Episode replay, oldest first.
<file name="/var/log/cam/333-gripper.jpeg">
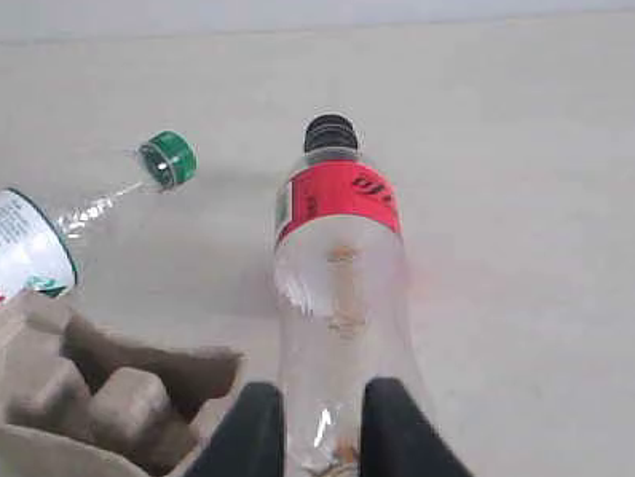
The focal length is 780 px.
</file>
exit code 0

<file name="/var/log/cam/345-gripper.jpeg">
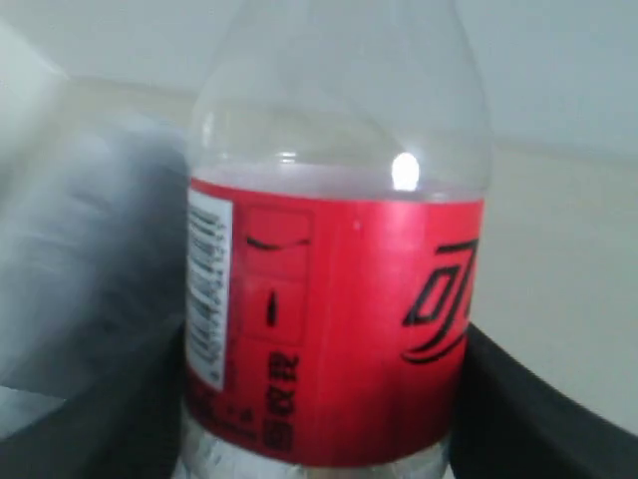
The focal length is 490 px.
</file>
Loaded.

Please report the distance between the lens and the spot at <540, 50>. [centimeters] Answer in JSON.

{"answer_cm": 37.8}

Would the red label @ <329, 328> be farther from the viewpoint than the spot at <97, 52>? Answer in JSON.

{"answer": false}

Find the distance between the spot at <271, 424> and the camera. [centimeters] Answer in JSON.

{"answer_cm": 8.4}

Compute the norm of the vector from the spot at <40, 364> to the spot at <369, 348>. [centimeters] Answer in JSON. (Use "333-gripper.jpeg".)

{"answer_cm": 14.3}

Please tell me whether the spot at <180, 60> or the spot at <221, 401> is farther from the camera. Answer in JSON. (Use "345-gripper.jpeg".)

{"answer": "spot at <180, 60>"}

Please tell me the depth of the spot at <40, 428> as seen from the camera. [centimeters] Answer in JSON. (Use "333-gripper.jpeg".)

{"answer_cm": 31.3}

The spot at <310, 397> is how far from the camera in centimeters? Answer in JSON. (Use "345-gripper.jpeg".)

{"answer_cm": 8.3}

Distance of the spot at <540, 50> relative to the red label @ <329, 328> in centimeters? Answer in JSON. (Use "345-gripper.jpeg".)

{"answer_cm": 37.1}

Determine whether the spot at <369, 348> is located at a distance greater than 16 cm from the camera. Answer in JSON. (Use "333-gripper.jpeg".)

{"answer": true}

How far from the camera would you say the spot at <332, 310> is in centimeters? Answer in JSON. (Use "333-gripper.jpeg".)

{"answer_cm": 38.3}

